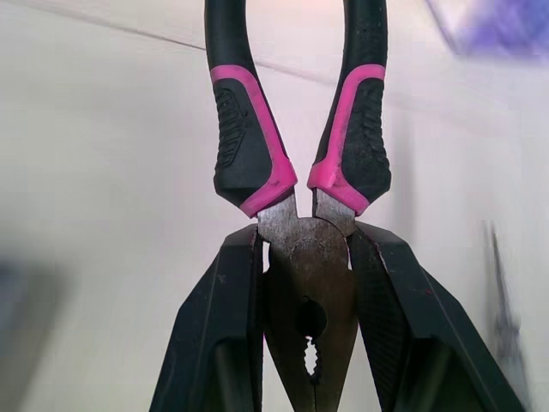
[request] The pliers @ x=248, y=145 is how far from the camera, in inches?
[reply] 3.4 in.
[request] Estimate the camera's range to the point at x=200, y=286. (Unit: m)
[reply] 0.068 m.
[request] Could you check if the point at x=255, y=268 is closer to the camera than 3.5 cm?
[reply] No.
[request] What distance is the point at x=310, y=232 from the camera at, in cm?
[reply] 8.6 cm.
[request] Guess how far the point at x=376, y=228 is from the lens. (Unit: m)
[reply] 0.088 m.
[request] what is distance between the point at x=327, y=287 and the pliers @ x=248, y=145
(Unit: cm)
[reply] 4.1 cm.
